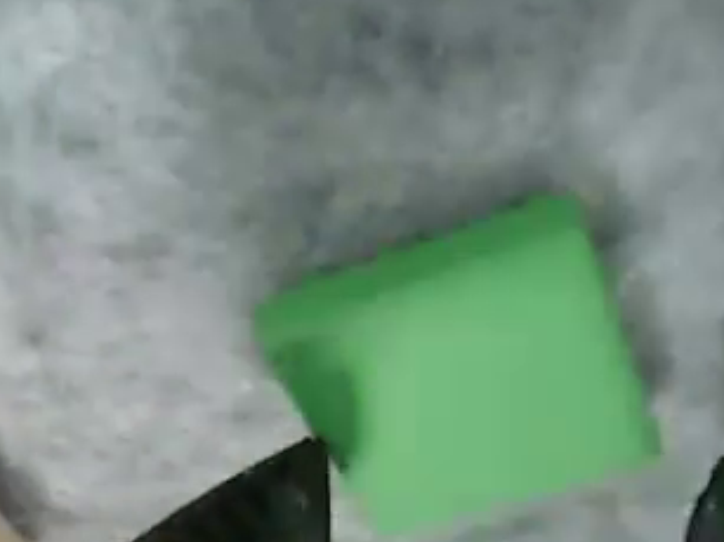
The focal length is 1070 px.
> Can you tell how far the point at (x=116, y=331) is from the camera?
12.7cm.
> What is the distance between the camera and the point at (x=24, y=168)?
11.3cm.
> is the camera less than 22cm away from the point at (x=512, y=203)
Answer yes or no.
Yes.
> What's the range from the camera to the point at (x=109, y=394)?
13.3cm.
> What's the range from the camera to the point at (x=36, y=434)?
13.7cm.
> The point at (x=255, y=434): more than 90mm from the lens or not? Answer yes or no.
Yes.
